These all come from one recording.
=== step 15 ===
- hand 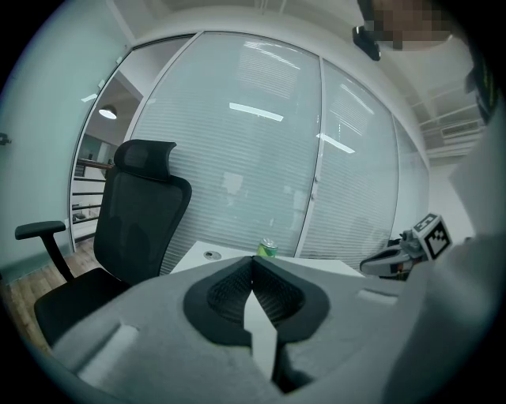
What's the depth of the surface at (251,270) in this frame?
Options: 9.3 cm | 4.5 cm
9.3 cm
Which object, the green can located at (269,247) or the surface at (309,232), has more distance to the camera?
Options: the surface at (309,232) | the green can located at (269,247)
the surface at (309,232)
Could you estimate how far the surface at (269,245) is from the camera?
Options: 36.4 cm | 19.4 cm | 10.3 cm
36.4 cm
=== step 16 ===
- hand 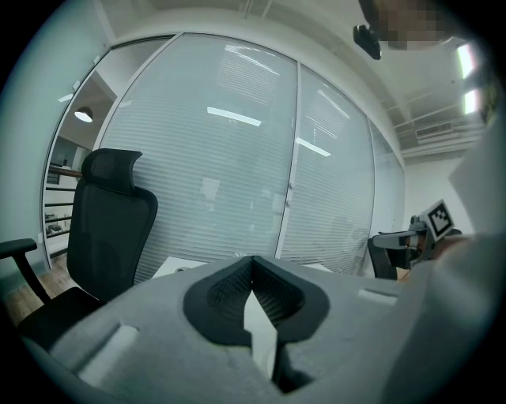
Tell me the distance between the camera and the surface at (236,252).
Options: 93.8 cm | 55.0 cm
55.0 cm
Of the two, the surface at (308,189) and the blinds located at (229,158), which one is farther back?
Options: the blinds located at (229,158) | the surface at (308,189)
the surface at (308,189)
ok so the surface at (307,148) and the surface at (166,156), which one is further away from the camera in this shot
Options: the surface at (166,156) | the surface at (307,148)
the surface at (307,148)
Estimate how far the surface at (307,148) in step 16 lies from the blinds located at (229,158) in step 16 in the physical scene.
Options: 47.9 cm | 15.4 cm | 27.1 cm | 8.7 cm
47.9 cm
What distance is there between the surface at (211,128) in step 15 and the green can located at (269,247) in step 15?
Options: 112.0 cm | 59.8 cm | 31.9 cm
59.8 cm
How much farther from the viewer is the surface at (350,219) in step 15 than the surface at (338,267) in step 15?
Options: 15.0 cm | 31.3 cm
15.0 cm
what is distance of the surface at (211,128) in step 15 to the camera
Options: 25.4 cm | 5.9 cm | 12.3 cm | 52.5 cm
52.5 cm
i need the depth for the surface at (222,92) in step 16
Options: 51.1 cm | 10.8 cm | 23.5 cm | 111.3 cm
51.1 cm
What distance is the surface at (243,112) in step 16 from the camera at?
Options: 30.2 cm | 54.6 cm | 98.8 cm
54.6 cm
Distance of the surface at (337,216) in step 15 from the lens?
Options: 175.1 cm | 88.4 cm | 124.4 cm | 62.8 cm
62.8 cm
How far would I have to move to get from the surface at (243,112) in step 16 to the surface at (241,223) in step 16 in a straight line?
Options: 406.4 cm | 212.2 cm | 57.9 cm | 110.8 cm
57.9 cm
